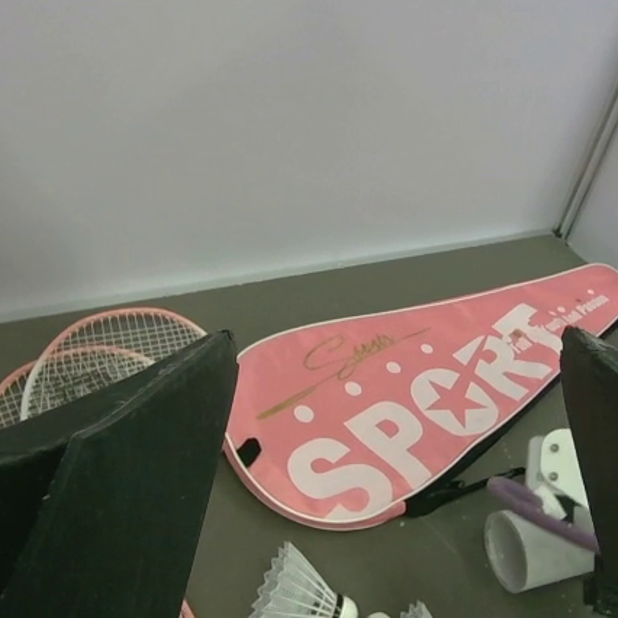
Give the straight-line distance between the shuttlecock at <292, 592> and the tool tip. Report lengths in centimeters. Distance is 35.7 cm.
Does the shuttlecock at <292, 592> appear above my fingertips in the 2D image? No.
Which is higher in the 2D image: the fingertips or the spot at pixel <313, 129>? The spot at pixel <313, 129> is higher in the 2D image.
